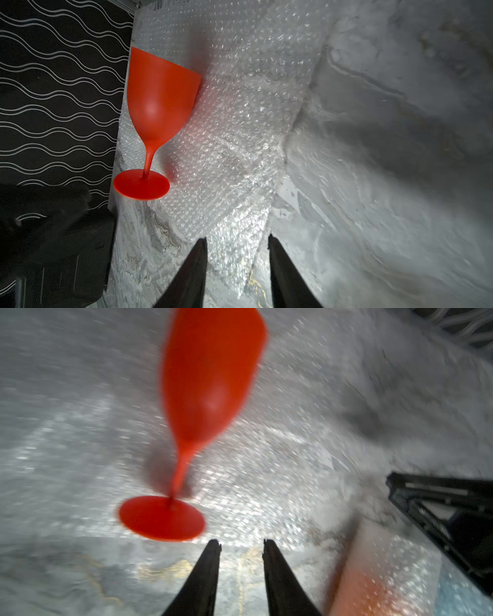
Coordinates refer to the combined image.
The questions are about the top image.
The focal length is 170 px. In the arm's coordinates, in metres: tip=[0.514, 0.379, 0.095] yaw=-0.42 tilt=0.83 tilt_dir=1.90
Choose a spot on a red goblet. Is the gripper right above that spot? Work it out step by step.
Red goblet: pixel (159, 101)
Going straight down, the gripper lands at: (291, 219)
Gap right in the image: about -0.126 m
Gap up in the image: about 0.112 m
Image right, in the arm's axes = (cos(yaw), sin(yaw)) = (cos(-0.42), sin(-0.42)) = (0.913, -0.408)
Image up, in the arm's axes = (-sin(yaw), cos(yaw)) = (0.408, 0.913)
Move = gap right * image right + gap up * image up = -0.126 * (0.913, -0.408) + 0.112 * (0.408, 0.913) = (-0.069, 0.154) m
Goal = tip + move = (0.514, 0.379) + (-0.069, 0.154) = (0.445, 0.533) m
Length of the move = sqrt((-0.069)^2 + 0.154^2) = 0.169 m
Lined up (within 0.02 m)? 0.169 >= 0.02, so no
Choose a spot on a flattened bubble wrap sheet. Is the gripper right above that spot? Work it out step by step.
Flattened bubble wrap sheet: pixel (239, 133)
Going straight down, the gripper lands at: (291, 219)
Gap right in the image: about -0.056 m
Gap up in the image: about 0.080 m
Image right, in the arm's axes = (cos(yaw), sin(yaw)) = (cos(-0.42), sin(-0.42)) = (0.913, -0.408)
Image up, in the arm's axes = (-sin(yaw), cos(yaw)) = (0.408, 0.913)
Move = gap right * image right + gap up * image up = -0.056 * (0.913, -0.408) + 0.080 * (0.408, 0.913) = (-0.018, 0.096) m
Goal = tip + move = (0.514, 0.379) + (-0.018, 0.096) = (0.496, 0.475) m
Length of the move = sqrt((-0.018)^2 + 0.096^2) = 0.098 m
Lined up (within 0.02 m)? 0.098 >= 0.02, so no
